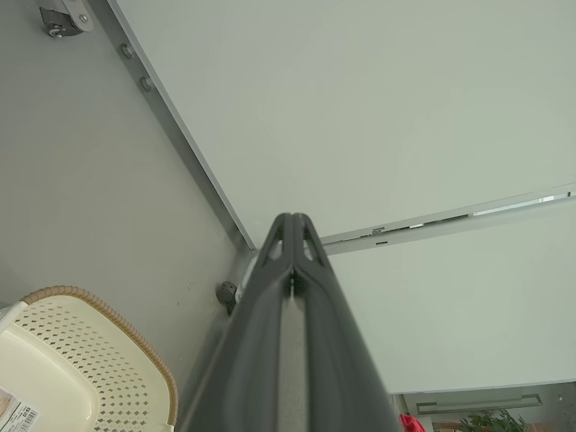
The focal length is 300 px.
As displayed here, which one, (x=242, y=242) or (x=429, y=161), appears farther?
(x=242, y=242)

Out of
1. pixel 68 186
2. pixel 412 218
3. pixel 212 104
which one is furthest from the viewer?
pixel 412 218

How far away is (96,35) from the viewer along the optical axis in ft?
2.122

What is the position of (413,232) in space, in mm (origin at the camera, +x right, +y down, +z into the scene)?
(378, 48, 885)

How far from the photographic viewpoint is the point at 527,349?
1.147 meters

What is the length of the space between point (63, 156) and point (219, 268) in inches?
20.19

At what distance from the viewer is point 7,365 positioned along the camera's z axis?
37.6 centimetres

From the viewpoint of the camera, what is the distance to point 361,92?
665 millimetres

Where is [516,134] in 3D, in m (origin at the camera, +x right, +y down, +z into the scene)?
(0.535, -0.191, 0.672)

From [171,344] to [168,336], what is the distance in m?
0.020

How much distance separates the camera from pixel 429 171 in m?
0.758

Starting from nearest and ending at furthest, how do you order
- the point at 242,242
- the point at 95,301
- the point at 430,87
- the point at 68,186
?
1. the point at 95,301
2. the point at 68,186
3. the point at 430,87
4. the point at 242,242

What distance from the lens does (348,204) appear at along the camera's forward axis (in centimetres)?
85.0

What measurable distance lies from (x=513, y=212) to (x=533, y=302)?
16.19 inches

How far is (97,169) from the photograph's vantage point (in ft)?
1.925

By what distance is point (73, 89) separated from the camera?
56.7cm

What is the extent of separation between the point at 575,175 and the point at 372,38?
24.21 inches

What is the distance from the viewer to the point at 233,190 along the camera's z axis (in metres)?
0.869

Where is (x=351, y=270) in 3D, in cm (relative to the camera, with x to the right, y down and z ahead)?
(21.7, 18.3, 99.7)

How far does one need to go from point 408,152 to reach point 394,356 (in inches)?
36.79

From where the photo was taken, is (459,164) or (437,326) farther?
(437,326)

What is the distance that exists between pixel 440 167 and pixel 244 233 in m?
0.599

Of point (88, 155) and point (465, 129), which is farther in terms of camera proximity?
point (465, 129)
